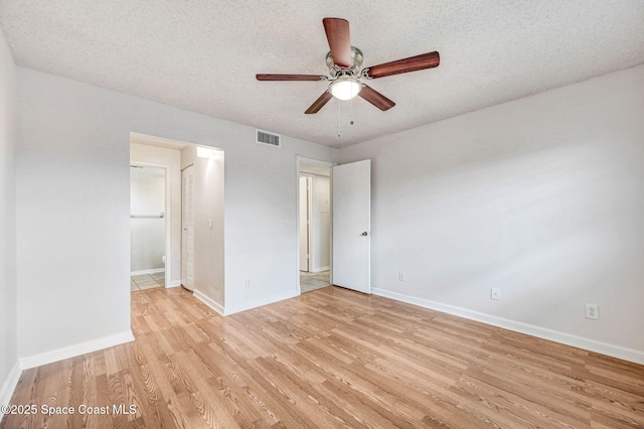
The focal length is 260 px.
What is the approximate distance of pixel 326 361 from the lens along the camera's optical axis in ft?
7.20

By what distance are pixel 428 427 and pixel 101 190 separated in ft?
10.4

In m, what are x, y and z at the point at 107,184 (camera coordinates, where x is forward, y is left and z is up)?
(2.43, 2.01, 0.28)

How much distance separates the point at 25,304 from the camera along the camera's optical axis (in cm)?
208

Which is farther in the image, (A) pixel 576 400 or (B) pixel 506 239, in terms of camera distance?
(B) pixel 506 239

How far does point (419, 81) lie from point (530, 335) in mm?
2730

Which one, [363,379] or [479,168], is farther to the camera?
[479,168]

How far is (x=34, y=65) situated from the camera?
6.84 ft

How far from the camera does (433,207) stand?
3.40 meters

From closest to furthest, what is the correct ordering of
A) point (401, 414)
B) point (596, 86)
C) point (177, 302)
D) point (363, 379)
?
point (401, 414) < point (363, 379) < point (596, 86) < point (177, 302)

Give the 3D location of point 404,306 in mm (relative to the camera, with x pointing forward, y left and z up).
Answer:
(3490, -1103, -1238)

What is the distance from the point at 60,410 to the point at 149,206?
14.8ft

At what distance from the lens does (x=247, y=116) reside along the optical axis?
3.13 metres

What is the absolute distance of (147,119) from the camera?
2.67 m

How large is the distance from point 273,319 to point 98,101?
281 cm

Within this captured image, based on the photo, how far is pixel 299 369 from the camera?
2080mm

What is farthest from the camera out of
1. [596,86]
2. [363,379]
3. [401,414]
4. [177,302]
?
[177,302]

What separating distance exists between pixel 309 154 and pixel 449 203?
2200 mm

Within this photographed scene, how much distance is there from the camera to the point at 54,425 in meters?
1.53

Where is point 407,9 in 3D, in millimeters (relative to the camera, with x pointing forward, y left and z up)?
(1523, -499, 1202)

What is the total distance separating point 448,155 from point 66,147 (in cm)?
393

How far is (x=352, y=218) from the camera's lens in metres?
4.23
